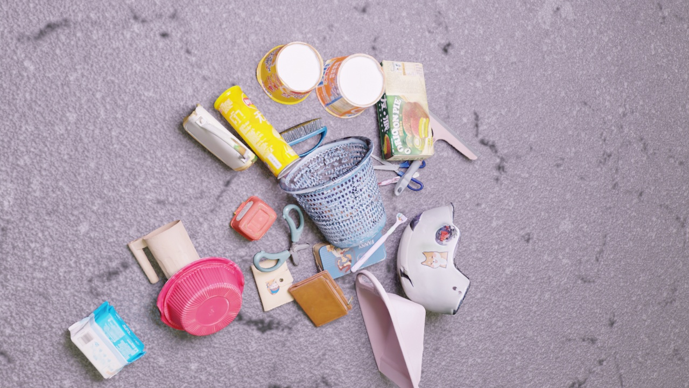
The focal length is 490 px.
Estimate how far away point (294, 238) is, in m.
1.12
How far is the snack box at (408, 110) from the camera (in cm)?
121.4
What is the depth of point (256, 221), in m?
1.07
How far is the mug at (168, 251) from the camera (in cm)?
105.1
